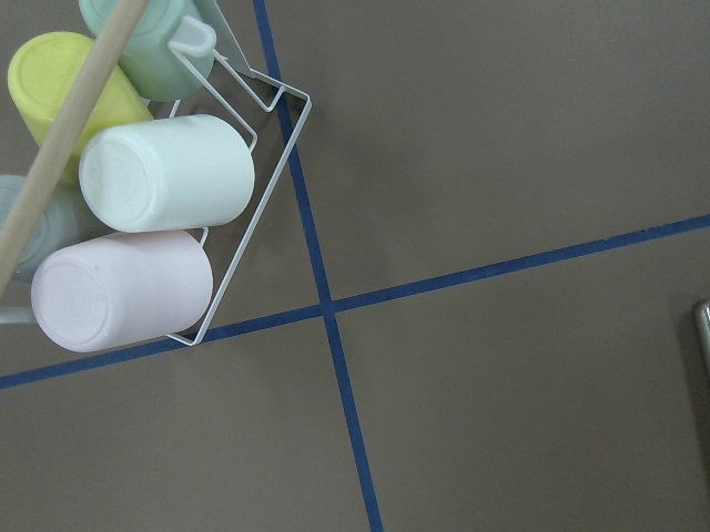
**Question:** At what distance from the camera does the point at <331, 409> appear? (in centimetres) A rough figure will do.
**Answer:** 42 centimetres

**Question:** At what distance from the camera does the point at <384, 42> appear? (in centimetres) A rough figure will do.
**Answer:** 44 centimetres

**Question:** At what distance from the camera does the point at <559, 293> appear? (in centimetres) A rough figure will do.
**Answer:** 42 centimetres

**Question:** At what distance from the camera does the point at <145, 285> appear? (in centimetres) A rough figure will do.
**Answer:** 29 centimetres

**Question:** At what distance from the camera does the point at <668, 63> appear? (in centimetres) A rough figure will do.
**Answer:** 43 centimetres

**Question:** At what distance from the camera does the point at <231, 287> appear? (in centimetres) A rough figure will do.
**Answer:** 43 centimetres

